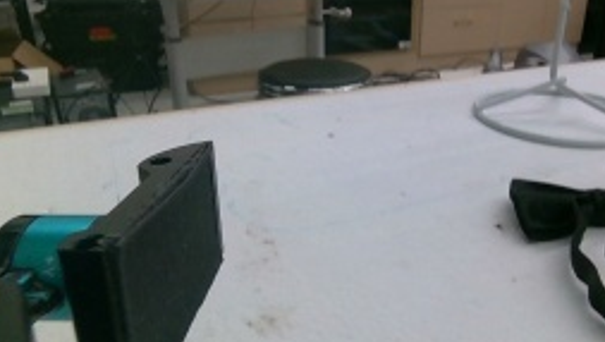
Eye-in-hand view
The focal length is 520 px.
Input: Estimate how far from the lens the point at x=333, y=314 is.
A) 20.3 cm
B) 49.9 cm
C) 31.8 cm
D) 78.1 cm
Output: A) 20.3 cm
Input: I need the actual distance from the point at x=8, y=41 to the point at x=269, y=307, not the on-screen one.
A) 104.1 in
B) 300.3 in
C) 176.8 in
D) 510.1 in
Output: A) 104.1 in
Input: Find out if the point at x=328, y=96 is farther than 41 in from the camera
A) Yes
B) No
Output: B) No
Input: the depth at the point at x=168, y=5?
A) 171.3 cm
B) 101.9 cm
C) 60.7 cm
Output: A) 171.3 cm
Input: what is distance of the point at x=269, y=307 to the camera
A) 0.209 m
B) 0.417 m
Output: A) 0.209 m
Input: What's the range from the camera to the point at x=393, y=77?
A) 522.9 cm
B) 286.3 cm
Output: B) 286.3 cm
